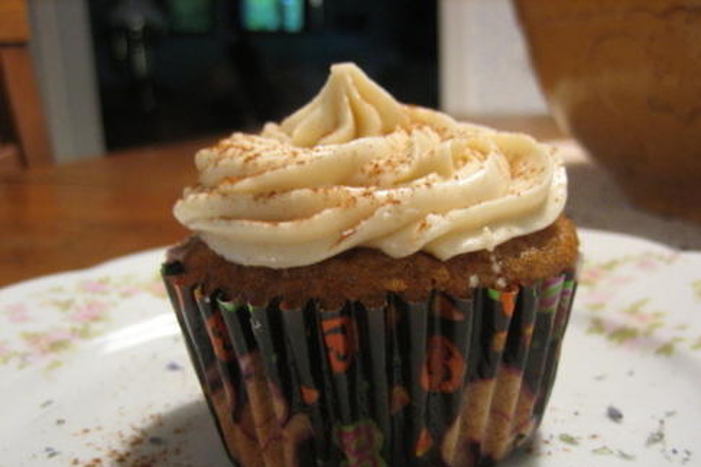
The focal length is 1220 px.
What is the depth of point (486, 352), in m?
0.200
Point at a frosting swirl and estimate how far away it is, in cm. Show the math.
Position in the image: (367, 182)
Opposite edges: (185, 191), (564, 174)
Apparent span = √((564 − 185)² + (191 − 174)²) = 379 px
True span ≈ 6.2 cm
Depth = focal length × true span / apparent span = 1220 × 6.2 / 379 = 20.0 cm
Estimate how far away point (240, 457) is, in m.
0.211
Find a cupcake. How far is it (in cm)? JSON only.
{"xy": [375, 294], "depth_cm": 19.1}
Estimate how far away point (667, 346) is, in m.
0.235
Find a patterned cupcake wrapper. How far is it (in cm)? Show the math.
Position in the image: (375, 385)
Opposite edges: (204, 391), (554, 379)
Apparent span = √((554 − 204)² + (391 − 379)²) = 350 px
True span ≈ 5.8 cm
Depth = focal length × true span / apparent span = 1220 × 5.8 / 350 = 20.2 cm
